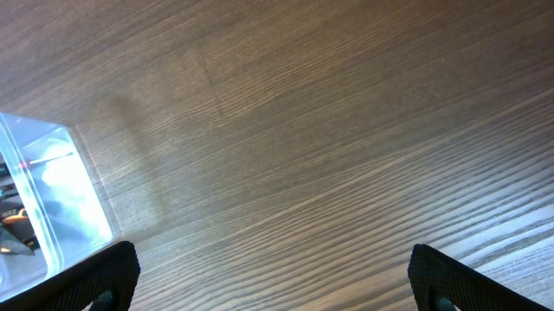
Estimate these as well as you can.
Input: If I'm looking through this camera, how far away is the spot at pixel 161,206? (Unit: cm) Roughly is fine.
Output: 33
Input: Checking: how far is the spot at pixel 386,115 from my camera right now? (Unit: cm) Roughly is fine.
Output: 31
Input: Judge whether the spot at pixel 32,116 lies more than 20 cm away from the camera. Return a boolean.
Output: True
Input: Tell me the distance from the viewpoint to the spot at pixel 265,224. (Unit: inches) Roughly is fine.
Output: 13
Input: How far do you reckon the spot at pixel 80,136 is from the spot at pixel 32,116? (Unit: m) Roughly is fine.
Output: 0.07
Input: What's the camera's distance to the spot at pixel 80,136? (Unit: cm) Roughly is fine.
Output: 35
